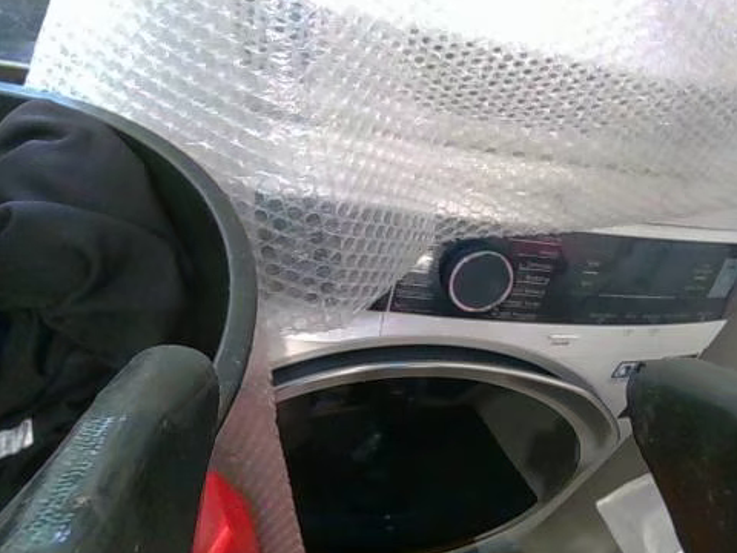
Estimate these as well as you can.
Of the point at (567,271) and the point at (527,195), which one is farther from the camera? point at (567,271)
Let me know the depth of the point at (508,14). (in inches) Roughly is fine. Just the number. 12
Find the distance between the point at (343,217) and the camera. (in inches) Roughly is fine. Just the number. 15
